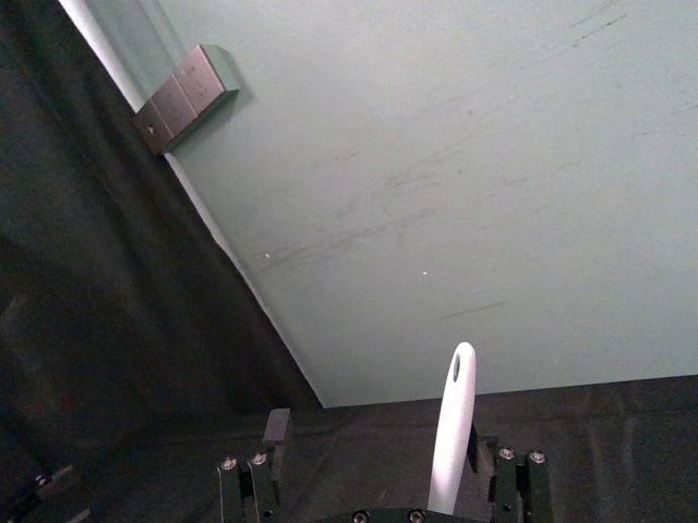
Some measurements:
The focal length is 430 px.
the point at (533, 351) observed depth = 71.9 centimeters
the point at (281, 393) observed depth = 97.6 centimeters
the point at (296, 340) observed depth = 99.1 centimeters
